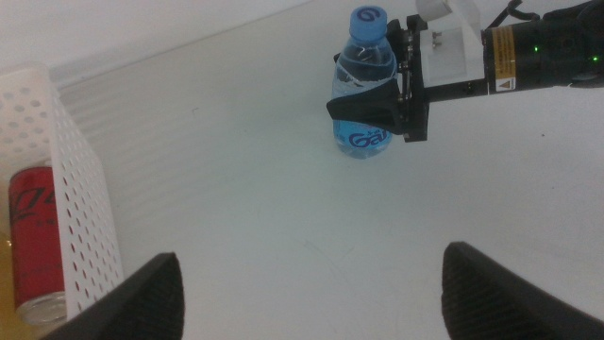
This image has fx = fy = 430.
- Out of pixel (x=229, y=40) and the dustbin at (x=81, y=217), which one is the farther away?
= pixel (x=229, y=40)
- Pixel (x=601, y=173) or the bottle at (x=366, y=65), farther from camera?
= pixel (x=601, y=173)
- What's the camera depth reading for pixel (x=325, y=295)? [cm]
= 40
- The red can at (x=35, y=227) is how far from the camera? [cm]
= 39
